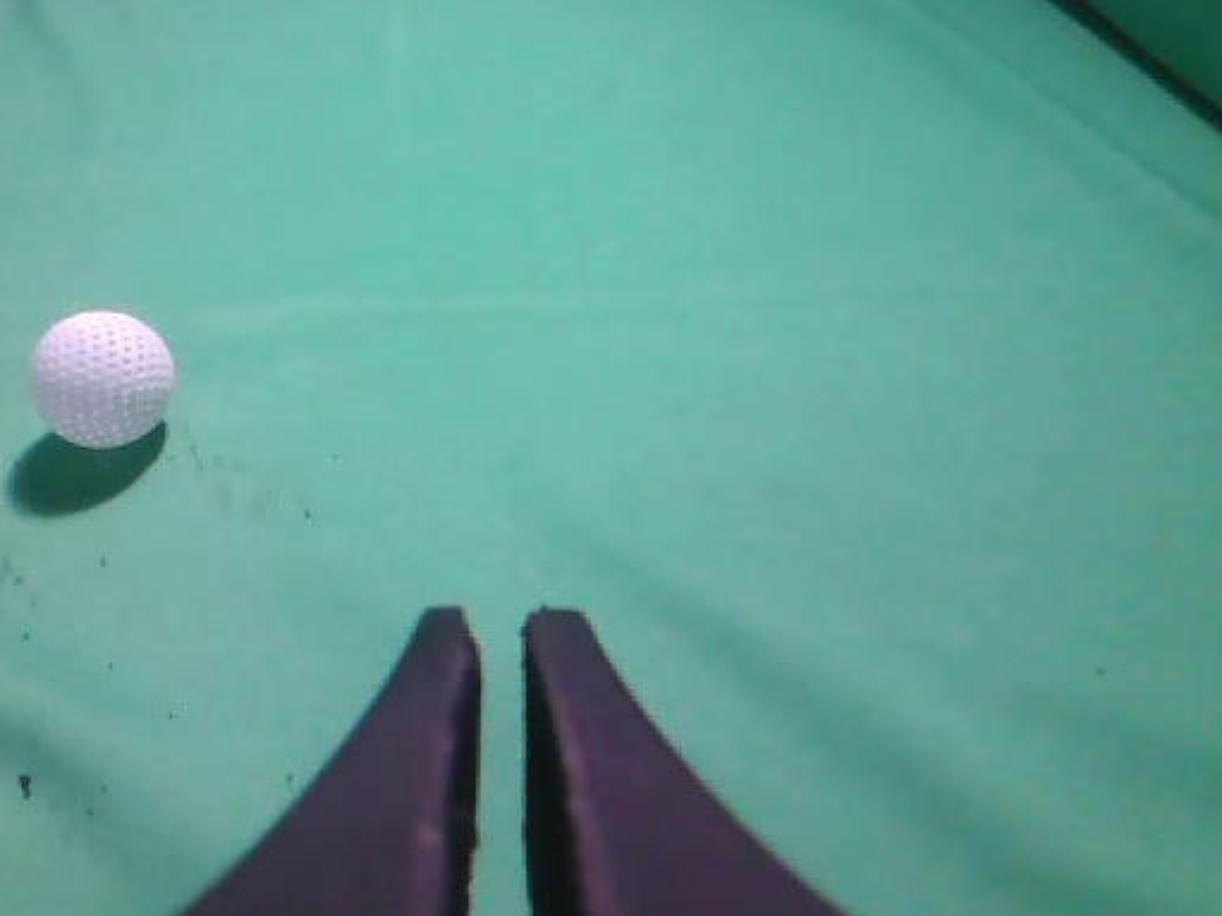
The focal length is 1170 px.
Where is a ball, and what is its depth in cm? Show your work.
Location: (104, 371)
Edges: (105, 312), (105, 448)
Size in pixels = 448 - 312 = 136 px
Real size: about 3.8 cm
Distance = focal length * real size / size in pixels = 1170 * 3.8 / 136 = 32.7 cm
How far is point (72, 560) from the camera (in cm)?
30.7
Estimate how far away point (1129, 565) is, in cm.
28.1
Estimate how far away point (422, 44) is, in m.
0.563
